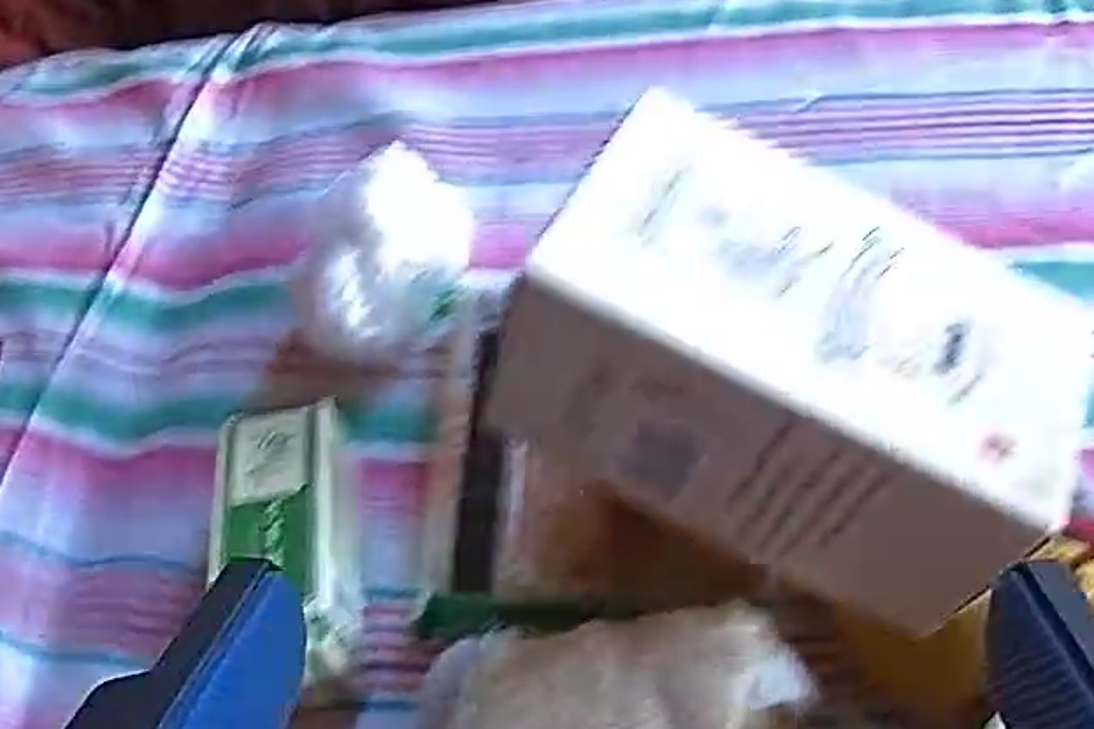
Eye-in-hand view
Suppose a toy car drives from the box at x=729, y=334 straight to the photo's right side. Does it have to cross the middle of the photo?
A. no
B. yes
A
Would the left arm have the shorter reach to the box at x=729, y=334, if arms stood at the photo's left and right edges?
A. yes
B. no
B
